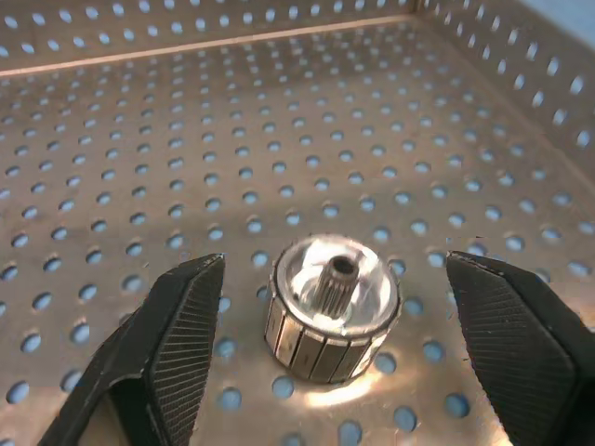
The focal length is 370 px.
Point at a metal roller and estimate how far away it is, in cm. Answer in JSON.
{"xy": [333, 293], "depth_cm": 9.8}
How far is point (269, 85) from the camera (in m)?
0.229
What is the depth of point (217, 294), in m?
0.092
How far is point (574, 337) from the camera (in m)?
0.062
